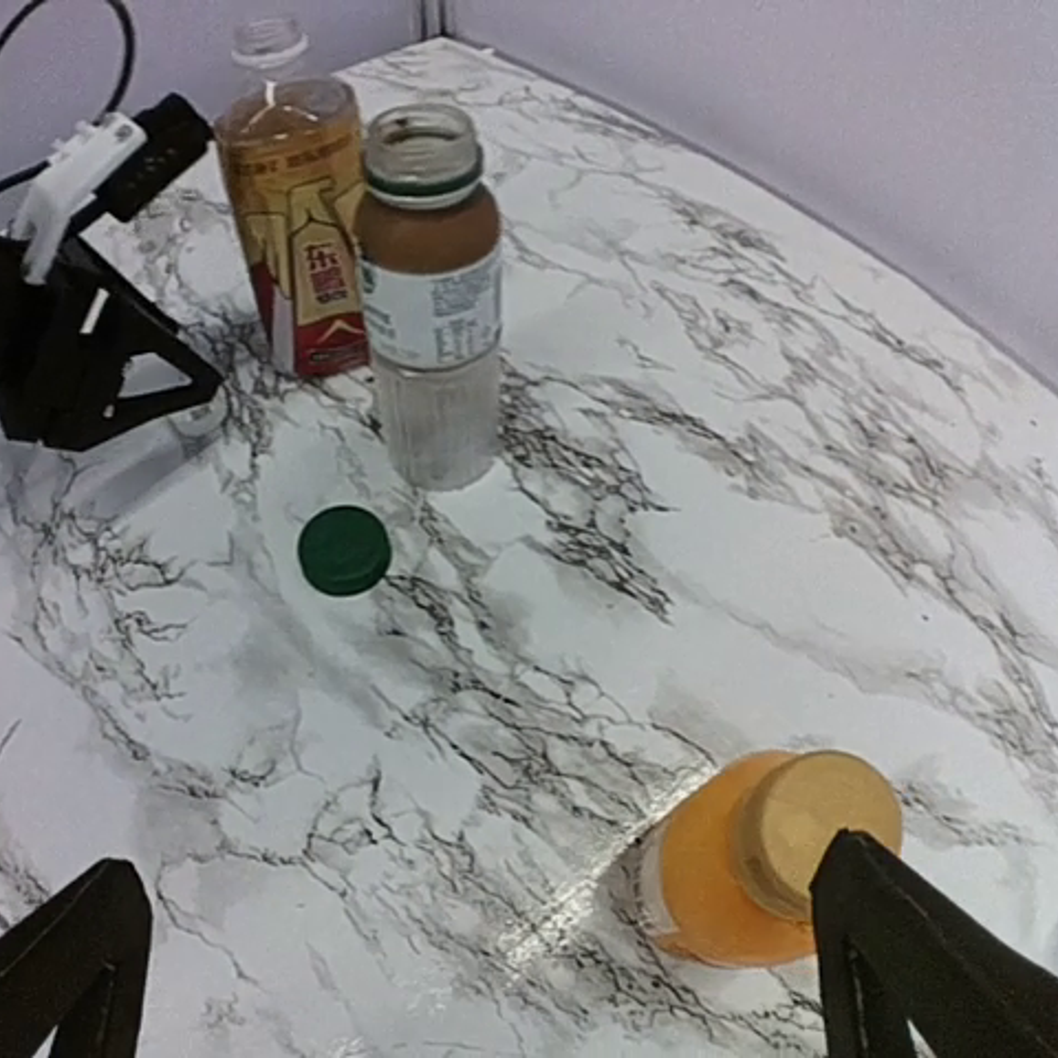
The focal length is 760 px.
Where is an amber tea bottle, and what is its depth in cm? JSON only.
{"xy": [730, 865], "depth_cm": 16.4}
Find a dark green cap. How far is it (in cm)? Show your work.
Pixel: (342, 545)
Edges: (298, 552), (391, 552)
Span in pixels = 391 - 298 = 93 px
Actual span ≈ 4.0 cm
Depth = focal length · actual span / span in pixels = 760 · 4.0 / 93 = 32.7 cm
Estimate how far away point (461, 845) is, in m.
0.263
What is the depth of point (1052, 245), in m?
0.354
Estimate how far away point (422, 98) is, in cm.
57.0
